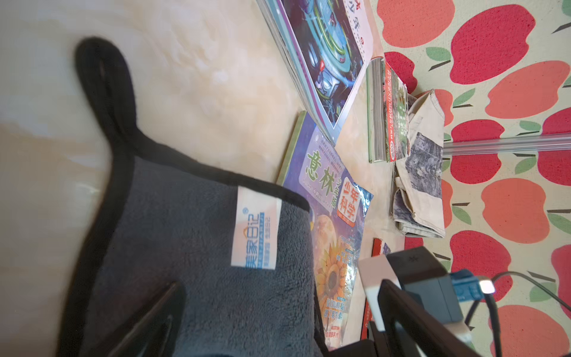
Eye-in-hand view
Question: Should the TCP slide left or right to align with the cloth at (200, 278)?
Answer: Left

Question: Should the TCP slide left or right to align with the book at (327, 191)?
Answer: Right

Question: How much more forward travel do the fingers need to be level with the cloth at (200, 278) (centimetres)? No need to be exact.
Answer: 1 cm

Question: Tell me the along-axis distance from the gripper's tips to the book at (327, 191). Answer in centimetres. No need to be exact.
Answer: 14 cm

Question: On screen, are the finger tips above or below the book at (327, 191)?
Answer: Below

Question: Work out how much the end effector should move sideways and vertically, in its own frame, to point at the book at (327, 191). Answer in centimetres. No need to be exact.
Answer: Right: 5 cm, then down: 3 cm

